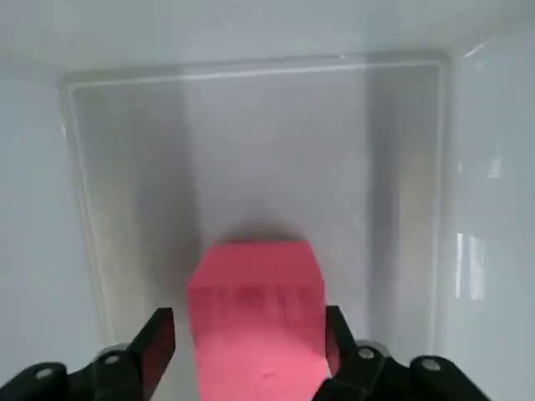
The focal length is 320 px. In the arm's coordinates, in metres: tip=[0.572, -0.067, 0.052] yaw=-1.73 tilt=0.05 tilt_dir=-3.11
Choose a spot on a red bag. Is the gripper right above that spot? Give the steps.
Red bag: pixel (255, 310)
Spot straight below the gripper: (250, 315)
Error right in the image: about 0.003 m
Error up in the image: about 0.016 m
Image right, in the arm's axes = (cos(yaw), sin(yaw)) = (cos(-1.73), sin(-1.73)) = (-0.159, -0.987)
Image up, in the arm's axes = (-sin(yaw), cos(yaw)) = (0.987, -0.159)
Move = error right * image right + error up * image up = 0.003 * (-0.159, -0.987) + 0.016 * (0.987, -0.159) = (0.015, -0.006) m
Goal = tip + move = (0.572, -0.067) + (0.015, -0.006) = (0.587, -0.073) m
Length of the move = sqrt(0.015^2 + (-0.006)^2) = 0.016 m
Lined up (within 0.02 m)? 0.016 < 0.02, so yes
